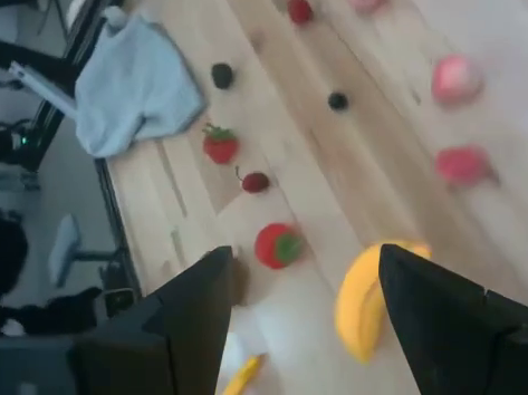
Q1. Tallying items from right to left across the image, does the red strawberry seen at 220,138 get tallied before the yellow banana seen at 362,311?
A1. No

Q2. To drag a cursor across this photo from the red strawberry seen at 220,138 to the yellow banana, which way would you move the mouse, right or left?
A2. Right

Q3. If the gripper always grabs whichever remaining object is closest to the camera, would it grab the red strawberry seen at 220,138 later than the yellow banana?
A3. Yes

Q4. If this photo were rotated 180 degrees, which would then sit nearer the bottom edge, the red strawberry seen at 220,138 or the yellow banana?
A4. The red strawberry

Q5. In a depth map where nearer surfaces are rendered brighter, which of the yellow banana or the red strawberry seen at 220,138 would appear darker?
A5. The red strawberry

